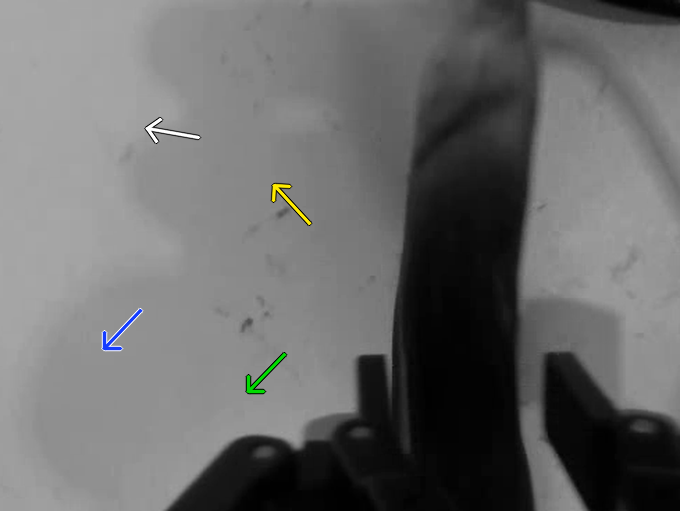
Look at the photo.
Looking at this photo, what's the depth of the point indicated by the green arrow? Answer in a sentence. The distance between the lens and the point indicated by the green arrow is 265 mm.
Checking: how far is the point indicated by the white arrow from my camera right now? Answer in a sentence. The z-distance from the camera to the point indicated by the white arrow is 259 mm.
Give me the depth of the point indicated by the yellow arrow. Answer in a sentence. The distance from the camera to the point indicated by the yellow arrow comes out to 256 mm.
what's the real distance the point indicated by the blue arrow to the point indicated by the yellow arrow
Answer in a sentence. A string stretched from the point indicated by the blue arrow to the point indicated by the yellow arrow would measure 77 mm.
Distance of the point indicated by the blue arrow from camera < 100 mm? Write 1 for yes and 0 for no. 0
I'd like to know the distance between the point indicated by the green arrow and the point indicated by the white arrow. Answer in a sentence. Measured in 3D, the distance from the point indicated by the green arrow to the point indicated by the white arrow is 88 mm.
